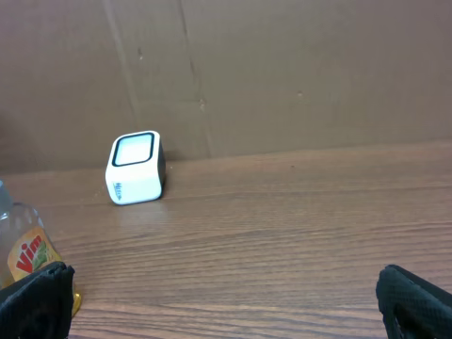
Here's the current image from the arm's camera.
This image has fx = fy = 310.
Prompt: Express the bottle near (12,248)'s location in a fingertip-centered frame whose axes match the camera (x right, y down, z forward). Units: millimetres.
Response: -195, 36, 173

